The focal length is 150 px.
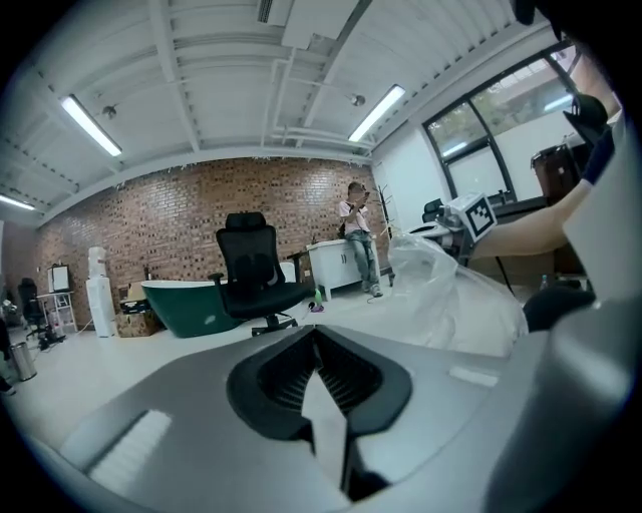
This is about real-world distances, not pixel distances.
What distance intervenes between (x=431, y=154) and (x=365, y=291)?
97.49 inches

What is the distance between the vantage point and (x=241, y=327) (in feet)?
4.92

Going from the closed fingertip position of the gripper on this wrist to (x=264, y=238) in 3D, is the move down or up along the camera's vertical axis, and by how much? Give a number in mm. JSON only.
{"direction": "up", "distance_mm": 199}

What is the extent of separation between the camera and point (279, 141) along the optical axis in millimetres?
2371

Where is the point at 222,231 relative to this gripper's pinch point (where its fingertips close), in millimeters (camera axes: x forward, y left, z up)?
(1043, 801, 250)

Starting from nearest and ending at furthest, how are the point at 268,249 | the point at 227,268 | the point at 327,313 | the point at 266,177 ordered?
the point at 227,268 < the point at 268,249 < the point at 327,313 < the point at 266,177

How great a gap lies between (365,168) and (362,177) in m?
0.31

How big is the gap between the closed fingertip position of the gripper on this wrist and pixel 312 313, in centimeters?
168.1

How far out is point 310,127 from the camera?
2.23 metres

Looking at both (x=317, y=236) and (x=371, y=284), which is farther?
(x=317, y=236)

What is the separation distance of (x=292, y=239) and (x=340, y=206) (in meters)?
0.90

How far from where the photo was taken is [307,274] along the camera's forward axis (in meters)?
2.42

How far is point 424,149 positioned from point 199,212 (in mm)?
3716

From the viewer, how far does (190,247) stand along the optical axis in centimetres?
180.7

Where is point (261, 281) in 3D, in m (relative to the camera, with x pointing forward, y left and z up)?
(1.202, 0.455, -0.214)

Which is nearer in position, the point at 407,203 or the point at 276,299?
the point at 276,299

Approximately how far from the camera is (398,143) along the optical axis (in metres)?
2.30

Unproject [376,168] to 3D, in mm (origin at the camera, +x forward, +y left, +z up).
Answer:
(2979, -1339, 1929)

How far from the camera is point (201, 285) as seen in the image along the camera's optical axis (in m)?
1.35

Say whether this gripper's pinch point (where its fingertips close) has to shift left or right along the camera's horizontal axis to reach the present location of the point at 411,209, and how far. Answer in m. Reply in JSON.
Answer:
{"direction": "right", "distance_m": 1.736}

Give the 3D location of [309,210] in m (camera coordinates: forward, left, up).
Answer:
(2.510, 0.119, 0.754)

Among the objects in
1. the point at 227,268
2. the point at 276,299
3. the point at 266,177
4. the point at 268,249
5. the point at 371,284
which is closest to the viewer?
the point at 276,299

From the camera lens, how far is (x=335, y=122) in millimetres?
2191

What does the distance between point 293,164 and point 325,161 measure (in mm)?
690

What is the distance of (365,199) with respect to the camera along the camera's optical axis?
1.99 metres

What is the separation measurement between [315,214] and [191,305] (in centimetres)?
217.2

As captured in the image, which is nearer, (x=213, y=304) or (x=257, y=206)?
(x=213, y=304)
